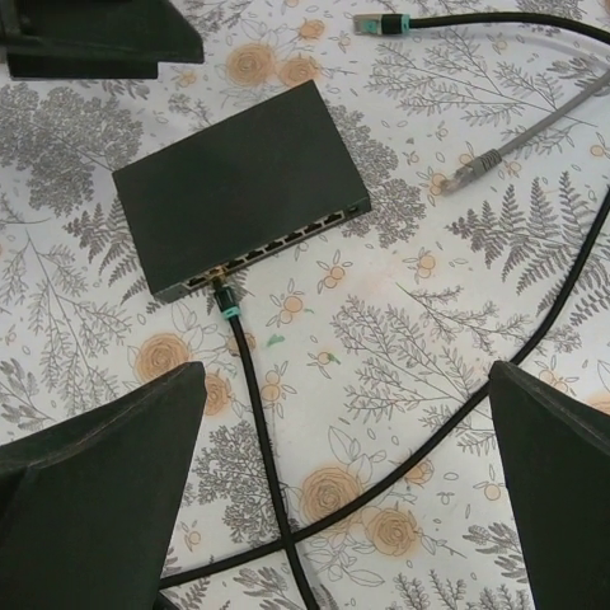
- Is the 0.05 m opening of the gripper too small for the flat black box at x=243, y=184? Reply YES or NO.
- YES
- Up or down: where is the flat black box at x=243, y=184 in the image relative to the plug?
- up
